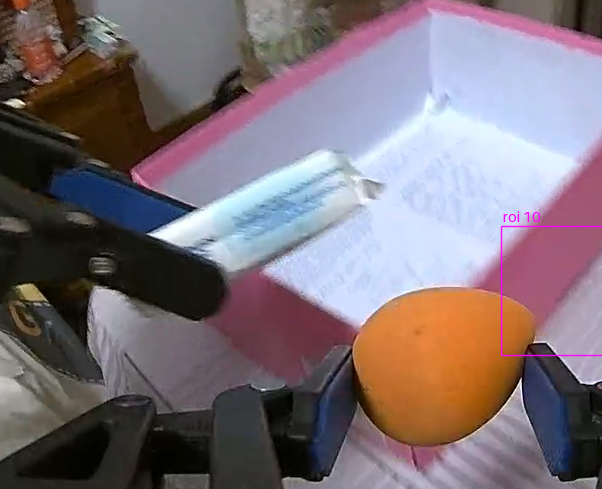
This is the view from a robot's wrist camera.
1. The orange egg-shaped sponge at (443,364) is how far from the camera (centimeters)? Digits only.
14
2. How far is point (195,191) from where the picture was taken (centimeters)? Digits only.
38
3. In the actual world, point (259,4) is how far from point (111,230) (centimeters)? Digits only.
98
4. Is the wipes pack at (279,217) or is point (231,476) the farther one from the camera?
wipes pack at (279,217)
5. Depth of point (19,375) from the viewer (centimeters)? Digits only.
75
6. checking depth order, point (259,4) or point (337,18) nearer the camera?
point (259,4)
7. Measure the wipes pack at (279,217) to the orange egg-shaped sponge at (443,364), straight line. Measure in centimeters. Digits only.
7
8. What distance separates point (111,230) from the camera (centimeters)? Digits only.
15
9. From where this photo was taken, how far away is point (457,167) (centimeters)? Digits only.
46
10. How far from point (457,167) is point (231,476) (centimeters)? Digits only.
42
